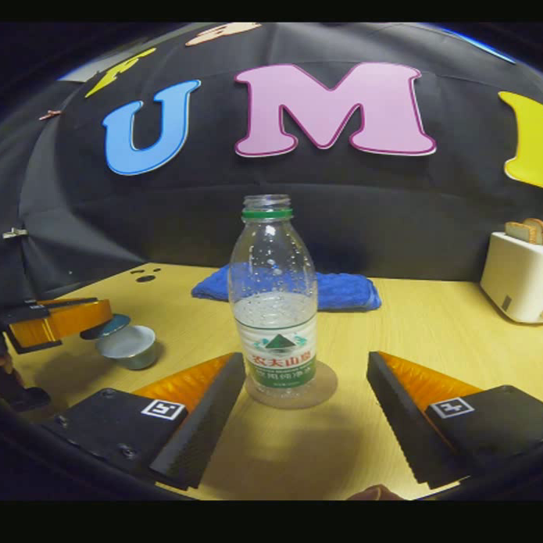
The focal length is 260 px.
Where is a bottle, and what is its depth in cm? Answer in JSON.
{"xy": [270, 268], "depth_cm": 16.9}
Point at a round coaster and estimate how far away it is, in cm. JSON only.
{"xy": [319, 387], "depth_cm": 25.8}
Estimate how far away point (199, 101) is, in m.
0.413
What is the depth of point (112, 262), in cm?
68.4
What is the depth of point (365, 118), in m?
0.395
